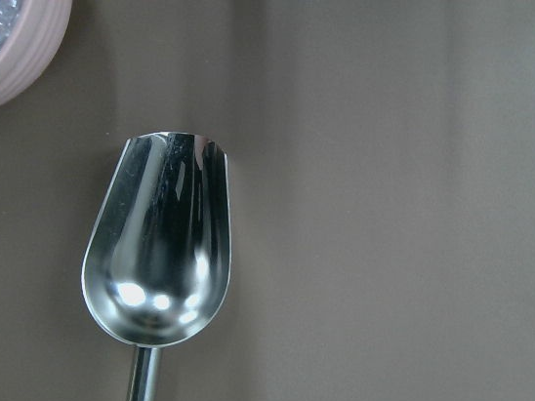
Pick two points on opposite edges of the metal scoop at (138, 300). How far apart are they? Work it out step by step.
Real size ≈ 8.8 cm
Edge pixels: (86, 300), (222, 300)
Size in the image = 222 − 86 = 136 px
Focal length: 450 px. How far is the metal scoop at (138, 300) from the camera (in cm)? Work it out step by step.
Depth = focal length × real size / size in the image = 450 × 8.8 / 136 = 29.1 cm
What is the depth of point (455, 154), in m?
0.321
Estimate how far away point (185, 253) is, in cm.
30.4
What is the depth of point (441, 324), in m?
0.334
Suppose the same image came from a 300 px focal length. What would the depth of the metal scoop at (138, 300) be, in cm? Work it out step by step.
Depth = focal length × real size / size in the image = 300 × 8.8 / 136 = 19.4 cm
